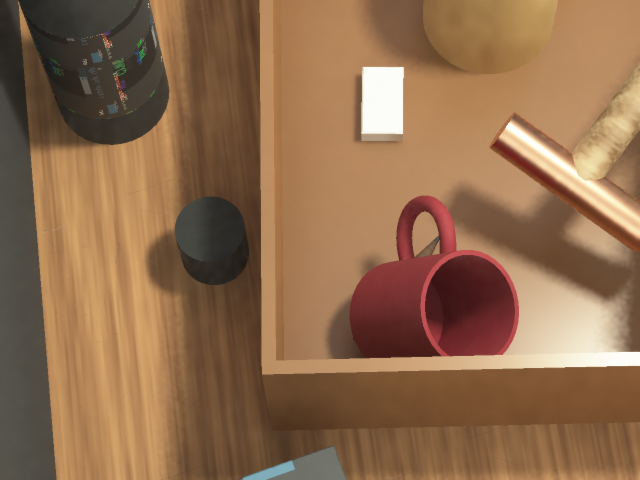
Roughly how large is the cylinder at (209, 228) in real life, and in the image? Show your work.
Real size ≈ 5.9 cm
Opposite edges: (204, 197), (219, 284)
Apparent size = √((219 - 204)² + (284 - 197)²) = 88 px
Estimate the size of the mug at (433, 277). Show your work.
Real size ≈ 9.9 cm
Opposite edges: (431, 196), (435, 356)
Apparent size = √((435 - 431)² + (356 - 196)²) = 160 px
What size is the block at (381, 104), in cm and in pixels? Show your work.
Real size ≈ 5.1 cm
Opposite edges: (381, 67), (381, 140)
Apparent size = 140 - 67 = 73 px
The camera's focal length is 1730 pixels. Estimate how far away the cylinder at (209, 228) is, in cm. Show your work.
Distance from the camera = focal length × real size / apparent size = 1730 × 5.9 / 88 = 116.0 cm
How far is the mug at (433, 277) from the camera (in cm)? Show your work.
Distance from the camera = focal length × real size / apparent size = 1730 × 9.9 / 160 = 107.0 cm
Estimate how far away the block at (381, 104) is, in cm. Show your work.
Distance from the camera = focal length × real size / apparent size = 1730 × 5.1 / 73 = 120.9 cm
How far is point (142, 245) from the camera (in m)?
1.13
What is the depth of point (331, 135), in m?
1.16
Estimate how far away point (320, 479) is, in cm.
99.0
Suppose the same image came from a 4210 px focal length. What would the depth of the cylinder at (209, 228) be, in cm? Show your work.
Distance from the camera = focal length × real size / apparent size = 4210 × 5.9 / 88 = 282.3 cm
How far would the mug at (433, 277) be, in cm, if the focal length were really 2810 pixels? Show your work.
Distance from the camera = focal length × real size / apparent size = 2810 × 9.9 / 160 = 173.9 cm
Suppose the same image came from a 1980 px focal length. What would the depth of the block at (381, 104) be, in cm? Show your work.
Distance from the camera = focal length × real size / apparent size = 1980 × 5.1 / 73 = 138.3 cm
